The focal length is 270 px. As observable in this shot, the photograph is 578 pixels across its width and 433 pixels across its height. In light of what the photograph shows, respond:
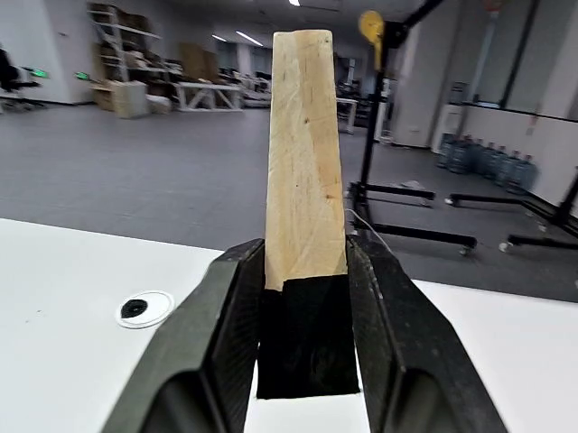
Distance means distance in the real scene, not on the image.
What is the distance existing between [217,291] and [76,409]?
257mm

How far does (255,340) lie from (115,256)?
0.397 metres

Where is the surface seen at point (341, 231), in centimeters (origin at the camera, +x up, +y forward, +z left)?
(-0.1, 9.6, -1.4)

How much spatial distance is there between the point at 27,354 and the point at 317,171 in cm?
33.0

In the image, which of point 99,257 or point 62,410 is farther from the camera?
point 99,257

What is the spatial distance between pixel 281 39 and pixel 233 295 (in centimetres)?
11.5

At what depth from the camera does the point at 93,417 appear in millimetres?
215

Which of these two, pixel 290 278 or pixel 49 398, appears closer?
pixel 290 278

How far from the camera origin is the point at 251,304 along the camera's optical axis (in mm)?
79

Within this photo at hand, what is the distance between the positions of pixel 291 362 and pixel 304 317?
0.014 m

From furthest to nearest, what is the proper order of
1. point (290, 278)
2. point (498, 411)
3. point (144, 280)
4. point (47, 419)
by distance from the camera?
point (144, 280), point (47, 419), point (290, 278), point (498, 411)

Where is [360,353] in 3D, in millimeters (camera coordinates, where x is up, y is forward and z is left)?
(-33, 73, -16)

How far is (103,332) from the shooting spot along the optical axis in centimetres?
28.2

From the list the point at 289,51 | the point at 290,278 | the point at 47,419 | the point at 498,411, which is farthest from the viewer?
the point at 47,419

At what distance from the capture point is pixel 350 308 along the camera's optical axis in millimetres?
87

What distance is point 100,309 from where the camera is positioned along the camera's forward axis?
0.307 meters

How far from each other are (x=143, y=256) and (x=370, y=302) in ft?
1.353

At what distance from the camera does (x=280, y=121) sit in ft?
0.362

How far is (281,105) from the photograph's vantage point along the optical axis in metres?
0.112

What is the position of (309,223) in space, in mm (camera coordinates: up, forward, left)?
(2, 97, -3)

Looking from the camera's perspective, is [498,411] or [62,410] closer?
[498,411]

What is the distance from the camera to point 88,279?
13.63 inches

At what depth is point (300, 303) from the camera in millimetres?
89
